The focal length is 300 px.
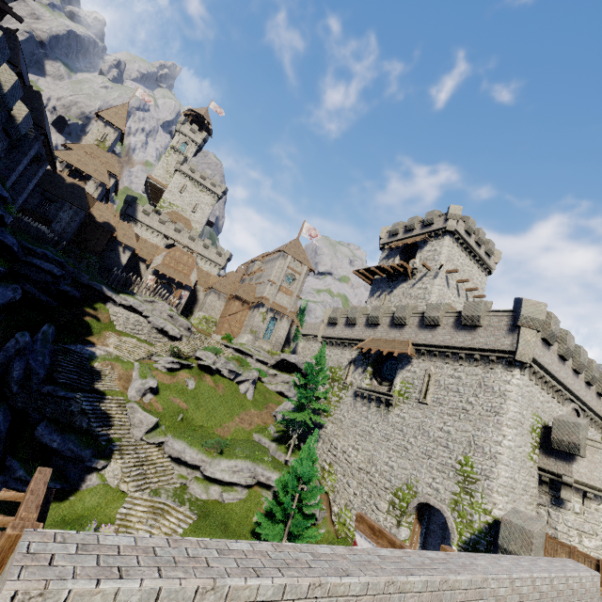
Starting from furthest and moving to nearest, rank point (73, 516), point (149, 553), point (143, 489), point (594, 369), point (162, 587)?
1. point (594, 369)
2. point (143, 489)
3. point (73, 516)
4. point (149, 553)
5. point (162, 587)

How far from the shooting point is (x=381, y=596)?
216 inches

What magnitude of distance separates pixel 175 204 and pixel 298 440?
55.6m

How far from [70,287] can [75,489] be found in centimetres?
1764

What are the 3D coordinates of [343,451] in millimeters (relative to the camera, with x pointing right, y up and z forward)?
(3557, -12547, 25016)

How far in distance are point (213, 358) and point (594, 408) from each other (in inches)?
1362

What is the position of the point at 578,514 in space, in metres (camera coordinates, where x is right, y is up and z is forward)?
(15.98, -12.29, 17.36)

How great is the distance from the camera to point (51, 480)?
57.2ft

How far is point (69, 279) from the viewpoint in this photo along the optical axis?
90.7 ft

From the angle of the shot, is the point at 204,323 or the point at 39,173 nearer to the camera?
the point at 39,173

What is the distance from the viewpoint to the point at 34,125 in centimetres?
2230

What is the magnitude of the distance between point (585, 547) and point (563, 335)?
40.5 ft

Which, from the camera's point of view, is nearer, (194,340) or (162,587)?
(162,587)

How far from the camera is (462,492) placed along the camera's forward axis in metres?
17.8

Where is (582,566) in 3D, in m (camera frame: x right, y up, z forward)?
(11.74, -11.07, 12.54)

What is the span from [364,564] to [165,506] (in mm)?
17295

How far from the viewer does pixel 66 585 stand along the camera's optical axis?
3096 millimetres

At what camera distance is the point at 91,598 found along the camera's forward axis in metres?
3.18

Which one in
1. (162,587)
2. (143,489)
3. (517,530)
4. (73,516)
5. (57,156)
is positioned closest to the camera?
(162,587)

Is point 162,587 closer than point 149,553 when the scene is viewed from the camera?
Yes

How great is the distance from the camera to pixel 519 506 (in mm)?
17297

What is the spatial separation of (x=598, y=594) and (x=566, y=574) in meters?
3.99

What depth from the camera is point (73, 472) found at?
18406 mm
